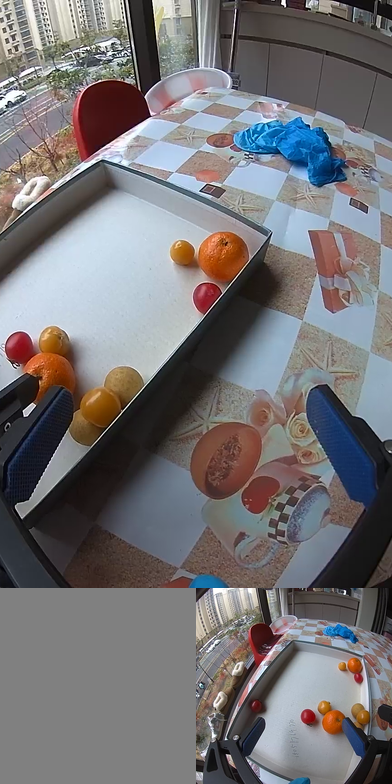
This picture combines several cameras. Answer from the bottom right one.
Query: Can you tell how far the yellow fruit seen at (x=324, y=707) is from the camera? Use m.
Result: Depth: 0.140 meters.
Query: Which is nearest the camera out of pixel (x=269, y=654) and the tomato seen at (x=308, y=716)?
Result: The tomato seen at (x=308, y=716) is closest.
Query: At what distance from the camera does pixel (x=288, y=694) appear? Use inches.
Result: Roughly 7.2 inches from the viewpoint.
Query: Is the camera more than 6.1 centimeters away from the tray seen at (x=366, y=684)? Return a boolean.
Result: true
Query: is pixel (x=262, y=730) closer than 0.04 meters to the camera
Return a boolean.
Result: false
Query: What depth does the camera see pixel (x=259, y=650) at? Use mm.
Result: Looks like 796 millimeters.
